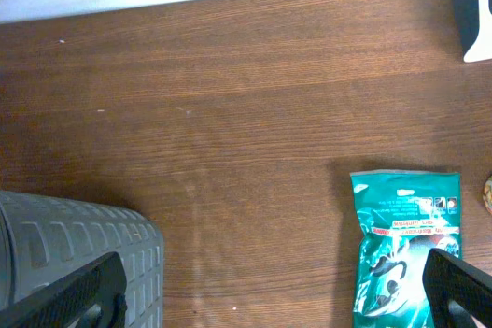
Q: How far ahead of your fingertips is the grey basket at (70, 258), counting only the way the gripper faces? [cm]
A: 7.6 cm
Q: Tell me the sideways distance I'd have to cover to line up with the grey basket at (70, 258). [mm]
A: left by 134 mm
